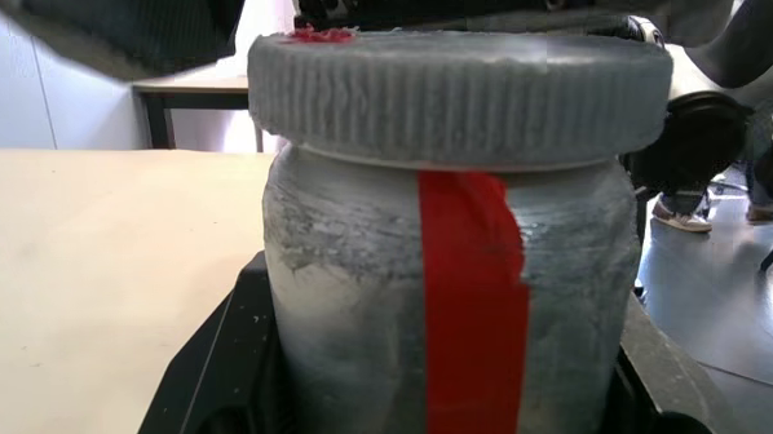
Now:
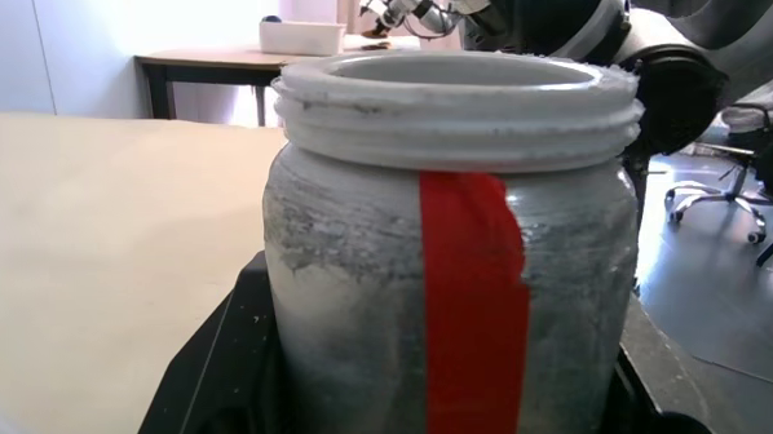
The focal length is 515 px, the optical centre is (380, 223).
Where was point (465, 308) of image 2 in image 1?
on the gripper
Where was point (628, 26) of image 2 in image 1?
moved
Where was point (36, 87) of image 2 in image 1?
[36, 121]
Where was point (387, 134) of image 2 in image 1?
moved
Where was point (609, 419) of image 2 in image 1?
on the gripper
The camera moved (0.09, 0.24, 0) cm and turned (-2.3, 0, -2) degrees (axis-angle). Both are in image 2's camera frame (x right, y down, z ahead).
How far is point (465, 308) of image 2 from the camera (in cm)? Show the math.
Same point in image 1: it moves with the camera, so can't triangulate
Depth by eye ≈ 5.5 cm
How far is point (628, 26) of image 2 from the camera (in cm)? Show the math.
Same point in image 1: it moved, so can't triangulate
Depth by eye ≈ 27.0 cm
